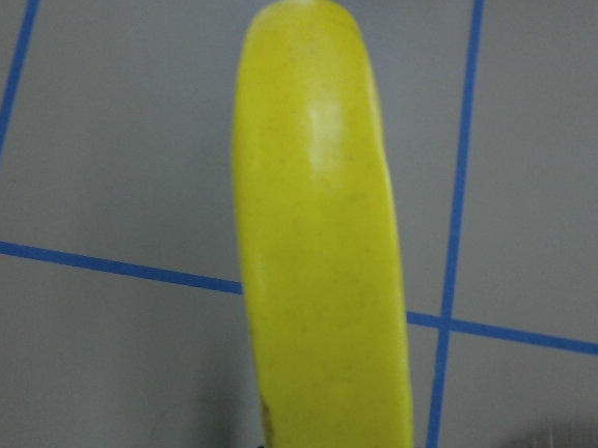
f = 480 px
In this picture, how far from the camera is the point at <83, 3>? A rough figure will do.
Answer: 424 mm
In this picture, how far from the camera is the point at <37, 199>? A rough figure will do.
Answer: 403 mm
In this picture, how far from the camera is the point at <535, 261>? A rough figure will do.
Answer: 432 mm
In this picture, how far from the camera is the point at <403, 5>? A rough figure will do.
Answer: 448 mm
